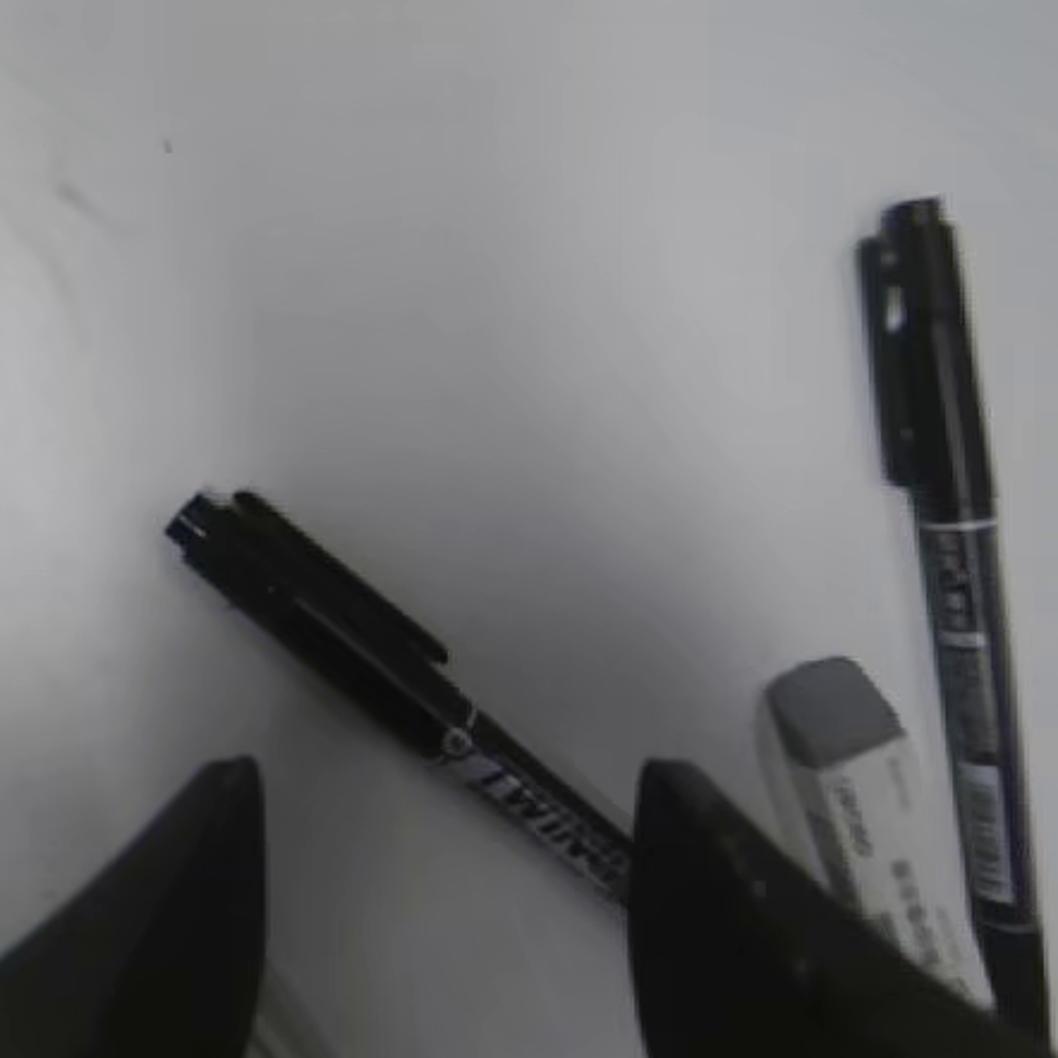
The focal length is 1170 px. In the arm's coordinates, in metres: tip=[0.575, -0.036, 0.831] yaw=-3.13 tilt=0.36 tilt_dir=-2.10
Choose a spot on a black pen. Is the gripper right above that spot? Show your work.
Black pen: pixel (264, 563)
Where the gripper would land: (372, 727)
Offset right in the image ≈ -0.016 m
Offset up in the image ≈ 0.023 m
Image right, in the arm's axes = (cos(yaw), sin(yaw)) = (cos(-3.13), sin(-3.13)) = (-1.000, -0.012)
Image up, in the arm's axes = (-sin(yaw), cos(yaw)) = (0.012, -1.000)
Move = offset right × image right + offset up × image up = -0.016 × (-1.000, -0.012) + 0.023 × (0.012, -1.000) = (0.016, -0.023) m
Target = tip + move = (0.575, -0.036) + (0.016, -0.023) = (0.591, -0.059) m
Length of the move = √(0.016² + (-0.023)²) = 0.028 m
Lined up (within 0.02 m)? 0.028 ≥ 0.02, so no
